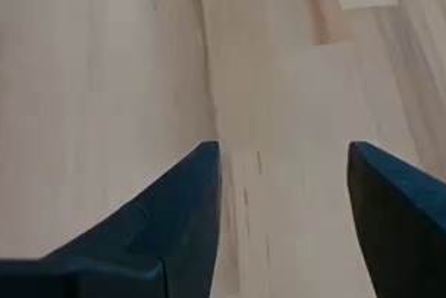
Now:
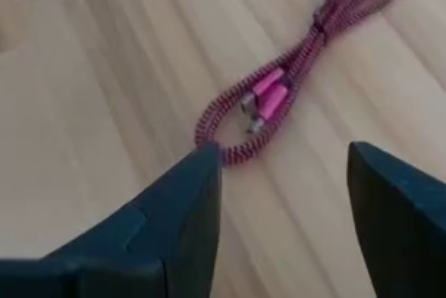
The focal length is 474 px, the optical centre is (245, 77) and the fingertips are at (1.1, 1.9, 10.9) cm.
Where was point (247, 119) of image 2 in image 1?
out of view
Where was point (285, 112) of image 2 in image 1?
out of view
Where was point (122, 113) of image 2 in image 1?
[415, 119]
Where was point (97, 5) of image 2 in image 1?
[400, 30]
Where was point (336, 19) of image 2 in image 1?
out of view
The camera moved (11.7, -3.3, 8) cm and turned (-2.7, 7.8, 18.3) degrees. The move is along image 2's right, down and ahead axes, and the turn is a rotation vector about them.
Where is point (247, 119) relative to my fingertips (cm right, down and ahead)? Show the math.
Same point in image 1: out of view, so can't triangulate
Depth by eye: about 21.2 cm
Right of the camera = (x - centre x) * depth / focal length = (247 - 245) * 21.2 / 474 = 0.1 cm
Down from the camera = (y - centre y) * depth / focal length = (119 - 77) * 21.2 / 474 = 1.9 cm
Offset = (right, down, depth) - fingertips = (0.1, 1.9, 21.2) - (1.1, 1.9, 10.9) = (-1.0, 0.0, 10.3) cm
Between the fingers? no
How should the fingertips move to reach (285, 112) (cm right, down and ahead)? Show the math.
Same point in image 1: out of view, so can't triangulate
Depth by eye: about 20.7 cm
Right of the camera = (x - centre x) * depth / focal length = (285 - 245) * 20.7 / 474 = 1.7 cm
Down from the camera = (y - centre y) * depth / focal length = (112 - 77) * 20.7 / 474 = 1.5 cm
Offset = (right, down, depth) - fingertips = (1.7, 1.5, 20.7) - (1.1, 1.9, 10.9) = (0.6, -0.4, 9.8) cm
Between the fingers? no
